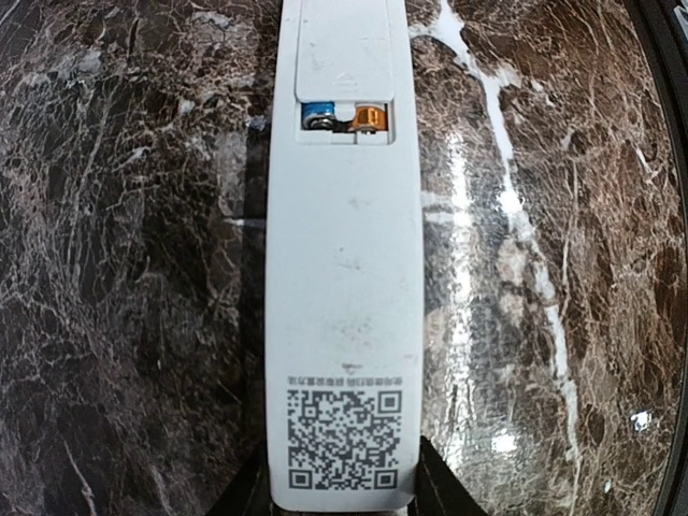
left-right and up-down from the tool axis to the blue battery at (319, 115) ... 6mm to the left and 84mm up
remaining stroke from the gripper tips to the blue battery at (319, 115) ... 27mm
